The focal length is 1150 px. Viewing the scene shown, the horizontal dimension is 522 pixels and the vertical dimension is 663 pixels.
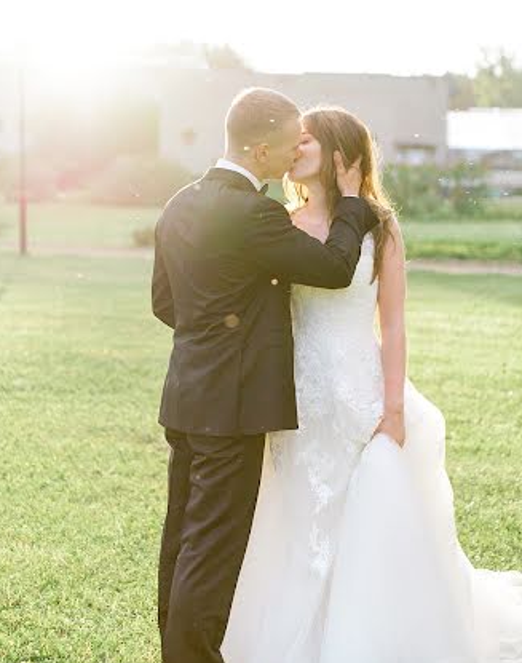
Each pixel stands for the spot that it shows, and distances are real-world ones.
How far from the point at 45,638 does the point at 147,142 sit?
43.9 meters

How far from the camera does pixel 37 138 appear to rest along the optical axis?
50.0 m

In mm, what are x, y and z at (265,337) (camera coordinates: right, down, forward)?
(15, 21, 3701)

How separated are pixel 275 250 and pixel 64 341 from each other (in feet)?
31.4

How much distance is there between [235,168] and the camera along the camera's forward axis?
3651mm

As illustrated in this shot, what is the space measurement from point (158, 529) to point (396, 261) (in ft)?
9.53

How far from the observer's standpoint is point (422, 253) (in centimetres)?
2415

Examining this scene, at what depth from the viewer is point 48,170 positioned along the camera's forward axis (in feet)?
152

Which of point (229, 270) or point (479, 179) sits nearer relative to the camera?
point (229, 270)

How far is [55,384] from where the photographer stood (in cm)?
1042

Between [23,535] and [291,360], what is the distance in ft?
9.67

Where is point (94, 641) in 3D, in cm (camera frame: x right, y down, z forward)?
(-69, 129, 478)

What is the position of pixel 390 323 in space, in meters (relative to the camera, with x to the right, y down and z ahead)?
(0.45, -0.03, 3.96)

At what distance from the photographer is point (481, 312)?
1562cm

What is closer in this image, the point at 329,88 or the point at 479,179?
the point at 479,179

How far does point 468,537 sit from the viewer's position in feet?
20.2

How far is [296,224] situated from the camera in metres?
3.98

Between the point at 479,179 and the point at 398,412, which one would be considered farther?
the point at 479,179

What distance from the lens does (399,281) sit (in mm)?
3943

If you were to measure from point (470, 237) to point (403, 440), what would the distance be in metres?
22.7

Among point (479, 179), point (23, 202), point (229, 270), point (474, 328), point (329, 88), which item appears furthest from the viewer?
point (329, 88)

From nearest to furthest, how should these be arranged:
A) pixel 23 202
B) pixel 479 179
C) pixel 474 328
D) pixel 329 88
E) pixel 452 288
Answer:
1. pixel 474 328
2. pixel 452 288
3. pixel 23 202
4. pixel 479 179
5. pixel 329 88

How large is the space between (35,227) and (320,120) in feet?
98.6
